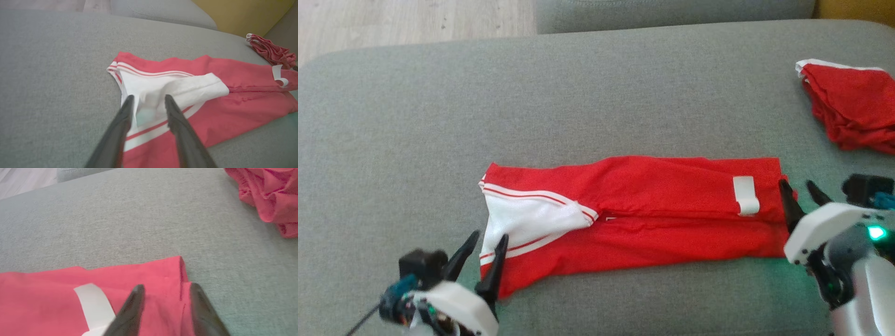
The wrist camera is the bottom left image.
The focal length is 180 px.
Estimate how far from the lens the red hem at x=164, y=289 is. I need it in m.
0.154 meters
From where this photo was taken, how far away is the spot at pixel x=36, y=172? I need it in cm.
148.2 centimeters
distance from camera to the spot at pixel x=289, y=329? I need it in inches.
4.7 inches
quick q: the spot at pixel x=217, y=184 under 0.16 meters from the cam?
nope
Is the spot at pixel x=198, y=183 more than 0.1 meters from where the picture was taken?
yep
